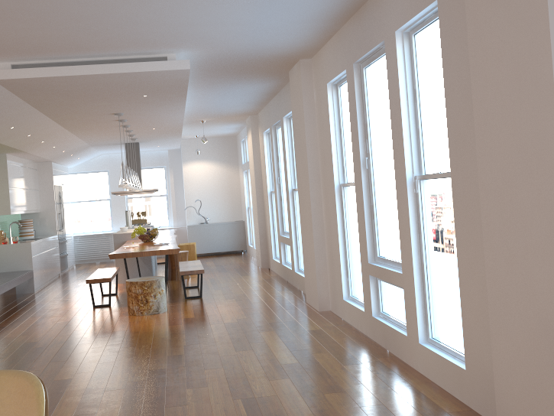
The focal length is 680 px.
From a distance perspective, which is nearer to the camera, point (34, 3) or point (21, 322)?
point (34, 3)

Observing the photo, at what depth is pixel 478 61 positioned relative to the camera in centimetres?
319

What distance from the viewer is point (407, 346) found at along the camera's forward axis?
193 inches

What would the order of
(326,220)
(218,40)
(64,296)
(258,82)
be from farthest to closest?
(64,296)
(258,82)
(326,220)
(218,40)

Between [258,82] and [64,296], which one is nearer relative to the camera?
[258,82]

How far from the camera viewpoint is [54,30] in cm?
525

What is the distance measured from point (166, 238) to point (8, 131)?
332 centimetres

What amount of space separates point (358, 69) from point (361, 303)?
2115 millimetres

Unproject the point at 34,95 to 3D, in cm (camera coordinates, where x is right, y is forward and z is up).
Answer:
(-258, 707, 119)

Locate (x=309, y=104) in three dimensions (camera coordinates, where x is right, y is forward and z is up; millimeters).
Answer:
(351, 7266, 1111)

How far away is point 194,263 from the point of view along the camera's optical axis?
31.8ft

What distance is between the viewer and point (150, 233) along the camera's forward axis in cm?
1016

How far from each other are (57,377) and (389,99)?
328 cm

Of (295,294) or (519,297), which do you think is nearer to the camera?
(519,297)

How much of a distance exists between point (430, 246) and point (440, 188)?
45cm

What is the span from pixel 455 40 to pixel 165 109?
582 centimetres

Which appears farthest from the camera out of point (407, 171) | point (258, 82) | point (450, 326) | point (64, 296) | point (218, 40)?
point (64, 296)

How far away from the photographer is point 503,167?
3.04 meters

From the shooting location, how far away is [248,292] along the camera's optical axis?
359 inches

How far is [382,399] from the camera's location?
164 inches

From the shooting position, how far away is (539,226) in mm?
2793

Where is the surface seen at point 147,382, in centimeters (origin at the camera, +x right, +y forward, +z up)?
(-94, 490, -126)

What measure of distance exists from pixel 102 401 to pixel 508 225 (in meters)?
2.89
